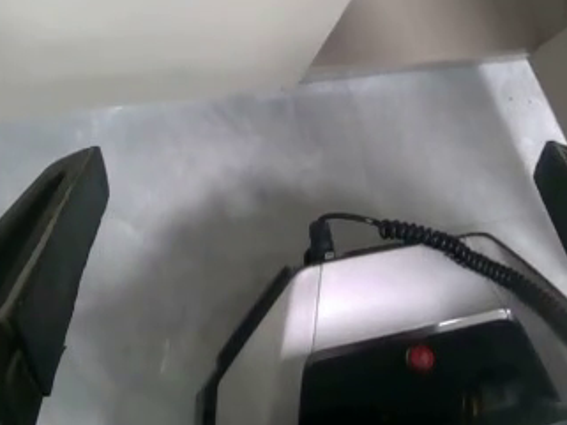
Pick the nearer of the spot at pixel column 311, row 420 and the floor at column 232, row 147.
the spot at pixel column 311, row 420
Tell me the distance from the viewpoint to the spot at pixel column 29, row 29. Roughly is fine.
50 cm
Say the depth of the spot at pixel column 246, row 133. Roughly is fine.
83 cm
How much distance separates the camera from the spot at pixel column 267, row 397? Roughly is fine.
57 cm
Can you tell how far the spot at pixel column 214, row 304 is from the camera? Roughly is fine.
80 cm
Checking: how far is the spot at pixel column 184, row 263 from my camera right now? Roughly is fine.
79 cm
